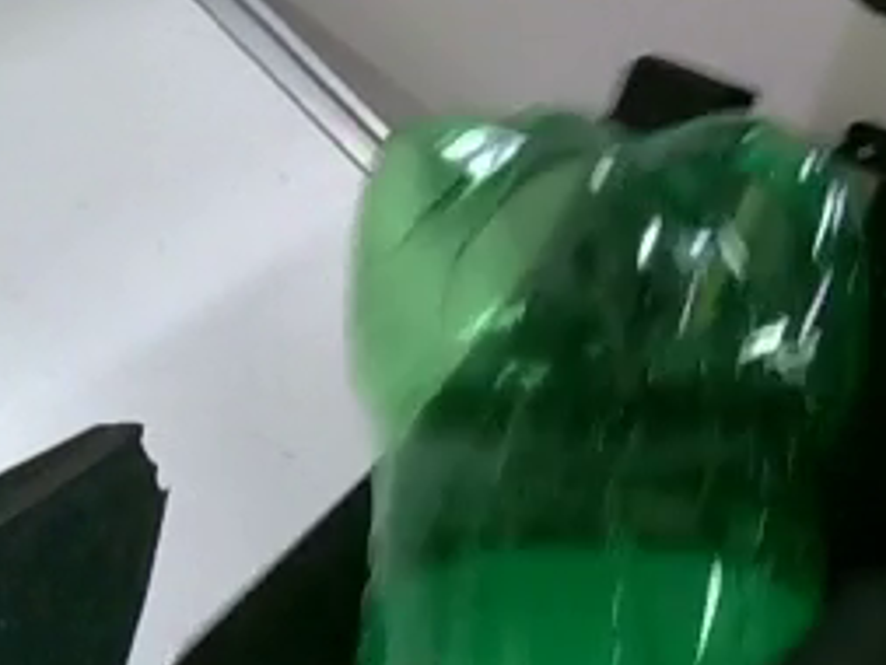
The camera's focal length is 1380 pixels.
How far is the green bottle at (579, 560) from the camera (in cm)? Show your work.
True size: about 5.5 cm
Edges: (372, 560), (817, 560)
Apparent size = 817 - 372 = 445 px
Distance = focal length * true size / apparent size = 1380 * 5.5 / 445 = 17.1 cm
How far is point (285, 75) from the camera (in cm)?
80.3
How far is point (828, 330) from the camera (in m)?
0.173
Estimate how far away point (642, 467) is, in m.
0.161
